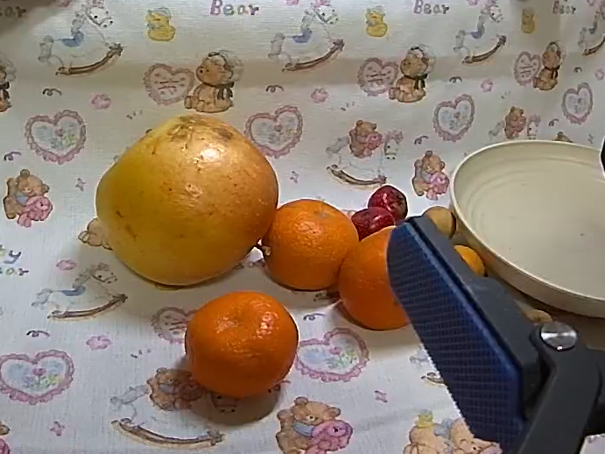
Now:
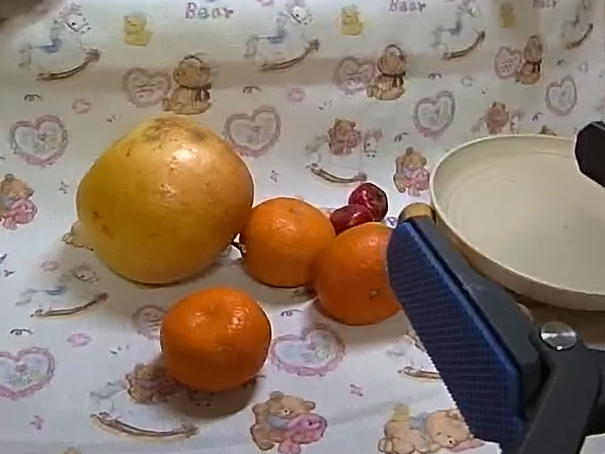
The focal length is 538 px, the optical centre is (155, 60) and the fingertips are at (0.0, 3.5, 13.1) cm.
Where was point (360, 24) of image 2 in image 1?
[384, 26]
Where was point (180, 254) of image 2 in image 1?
[206, 256]
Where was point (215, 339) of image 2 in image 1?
[244, 345]
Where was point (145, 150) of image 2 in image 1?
[171, 149]
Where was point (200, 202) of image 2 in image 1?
[228, 203]
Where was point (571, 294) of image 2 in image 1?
[589, 300]
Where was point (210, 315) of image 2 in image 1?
[238, 320]
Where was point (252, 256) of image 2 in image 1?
[276, 258]
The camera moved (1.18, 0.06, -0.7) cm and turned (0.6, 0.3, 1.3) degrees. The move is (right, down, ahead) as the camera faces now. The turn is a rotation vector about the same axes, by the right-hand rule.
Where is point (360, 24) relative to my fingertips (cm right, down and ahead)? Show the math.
Same point in image 1: (384, 26)
Lens distortion: too large to triangulate
Depth by eye ≈ 32.0 cm
Right of the camera ≈ 12.8 cm
Down from the camera ≈ -2.2 cm
Offset = (right, down, depth) - fingertips = (12.8, -2.2, 32.0) - (0.0, 3.5, 13.1) = (12.8, -5.7, 18.9) cm
Would the fingertips close on that exact spot? no
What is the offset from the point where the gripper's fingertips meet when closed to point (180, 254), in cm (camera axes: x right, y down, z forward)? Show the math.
Same point in image 1: (206, 256)
Lens distortion: small
Without the rotation = (206, 256) rotated by (-0.6, -0.3, -1.3) degrees = (208, 261)
Parallax in x = 208 - 180 = 28 px
Pixels from centre = 208 - 155 = 53 px
Depth = (focal length * move right - pixels from centre * move ahead) / parallax = (538 * 1.18 - 53 * (-0.7)) / 28 = (634.84 - (-37.1)) / 28 = 671.94 / 28 = 24.0 cm
Right of the camera ≈ 1.2 cm
Down from the camera ≈ 9.1 cm
Offset = (right, down, depth) - fingertips = (1.2, 9.1, 24.0) - (0.0, 3.5, 13.1) = (1.2, 5.6, 10.9) cm
Would the fingertips close on that exact spot? no
